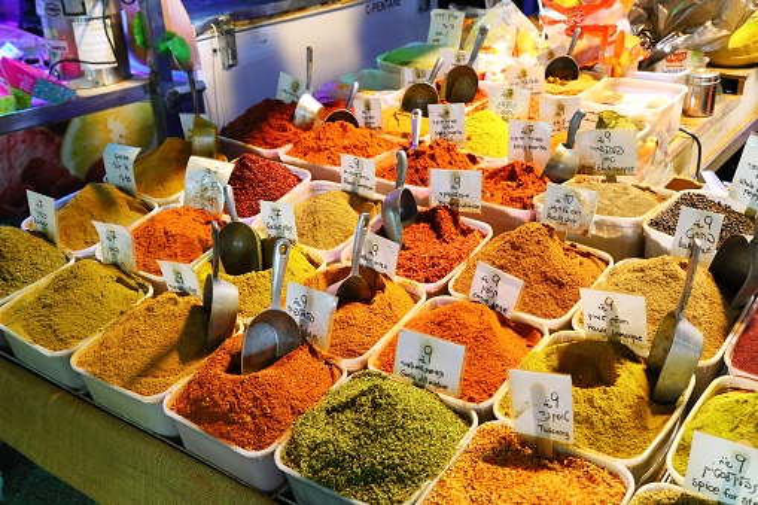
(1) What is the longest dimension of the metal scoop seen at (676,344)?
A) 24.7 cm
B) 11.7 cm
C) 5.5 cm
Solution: A)
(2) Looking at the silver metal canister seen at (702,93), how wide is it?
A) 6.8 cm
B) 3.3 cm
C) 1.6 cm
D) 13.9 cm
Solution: A)
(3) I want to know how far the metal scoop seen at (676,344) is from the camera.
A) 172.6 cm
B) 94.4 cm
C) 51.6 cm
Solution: A)
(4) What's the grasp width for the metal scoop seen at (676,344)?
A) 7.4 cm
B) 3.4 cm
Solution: A)
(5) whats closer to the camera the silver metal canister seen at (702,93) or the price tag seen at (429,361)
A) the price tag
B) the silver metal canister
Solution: A)
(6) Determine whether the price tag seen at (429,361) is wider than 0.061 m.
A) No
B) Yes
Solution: B)
